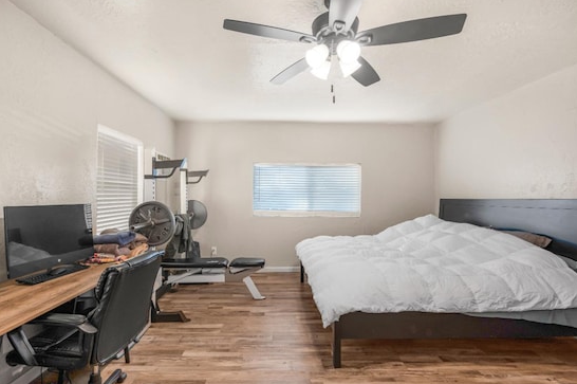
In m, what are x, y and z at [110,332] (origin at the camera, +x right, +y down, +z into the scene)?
(-0.85, 0.67, 1.38)

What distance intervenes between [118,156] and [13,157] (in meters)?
1.37

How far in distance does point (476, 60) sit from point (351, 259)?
6.61ft

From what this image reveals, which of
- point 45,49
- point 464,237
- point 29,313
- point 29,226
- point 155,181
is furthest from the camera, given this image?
point 155,181

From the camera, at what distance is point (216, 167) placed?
15.8 feet

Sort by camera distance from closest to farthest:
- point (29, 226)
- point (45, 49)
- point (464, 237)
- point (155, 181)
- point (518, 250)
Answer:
point (29, 226), point (45, 49), point (518, 250), point (464, 237), point (155, 181)

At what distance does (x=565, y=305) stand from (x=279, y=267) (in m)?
3.34

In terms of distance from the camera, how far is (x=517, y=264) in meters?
2.43

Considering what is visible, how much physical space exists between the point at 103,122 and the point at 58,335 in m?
1.90

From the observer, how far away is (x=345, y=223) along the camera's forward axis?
196 inches

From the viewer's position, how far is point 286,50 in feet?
8.01

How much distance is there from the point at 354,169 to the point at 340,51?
3453 mm

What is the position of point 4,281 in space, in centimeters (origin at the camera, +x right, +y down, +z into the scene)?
(-169, 54, 171)

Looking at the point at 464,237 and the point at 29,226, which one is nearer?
the point at 29,226

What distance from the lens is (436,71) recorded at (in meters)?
2.97

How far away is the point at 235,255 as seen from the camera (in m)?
4.80

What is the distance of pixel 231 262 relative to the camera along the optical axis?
12.1 ft

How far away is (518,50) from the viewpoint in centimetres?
257

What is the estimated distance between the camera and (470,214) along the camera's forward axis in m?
3.99

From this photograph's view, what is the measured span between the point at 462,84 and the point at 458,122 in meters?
1.33

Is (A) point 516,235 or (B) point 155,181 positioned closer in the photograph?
(A) point 516,235

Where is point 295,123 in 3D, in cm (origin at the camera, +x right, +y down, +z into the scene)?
(9, -108, 488)

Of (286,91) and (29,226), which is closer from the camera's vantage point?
(29,226)
